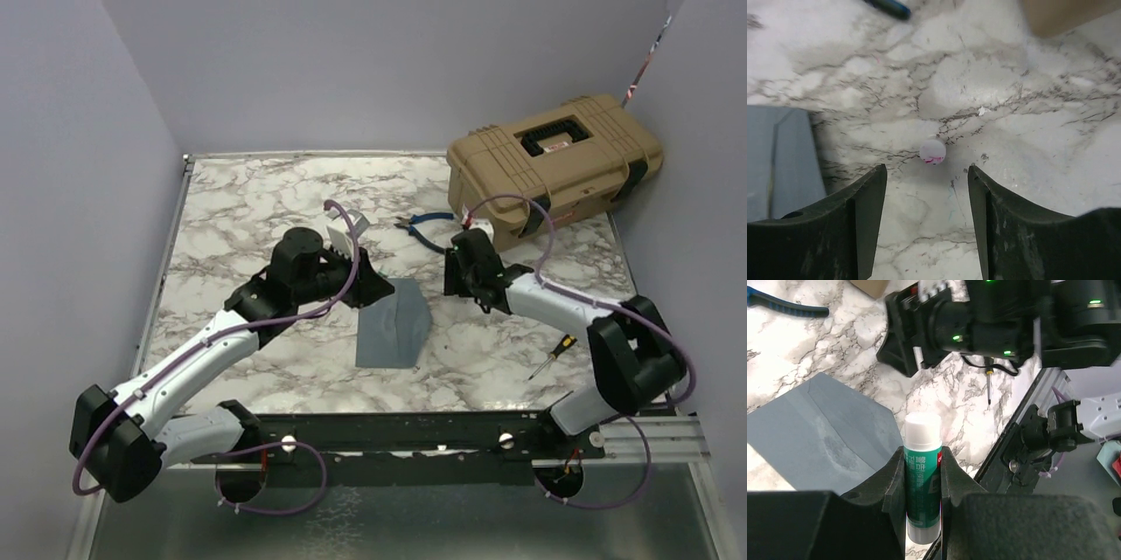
Judging from the image, how far is the surface at [916, 323] from the green glue stick at [922, 473]?
Answer:
It comes to 206 mm.
In this image, which is closer: the surface at [1062, 396] or the surface at [916, 323]?
Answer:
The surface at [916, 323].
camera to the surface at [905, 363] distance pls
Answer:
Roughly 292 mm.
